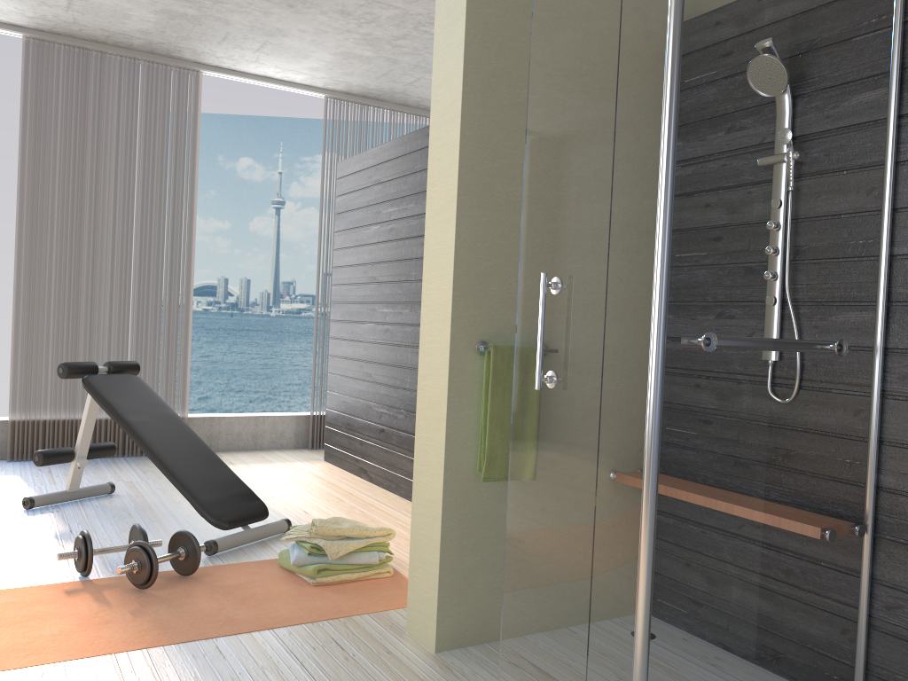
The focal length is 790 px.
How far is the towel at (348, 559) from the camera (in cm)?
322.6
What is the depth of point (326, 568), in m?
3.161
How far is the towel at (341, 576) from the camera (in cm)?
320.6
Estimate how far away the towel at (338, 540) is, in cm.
321.8
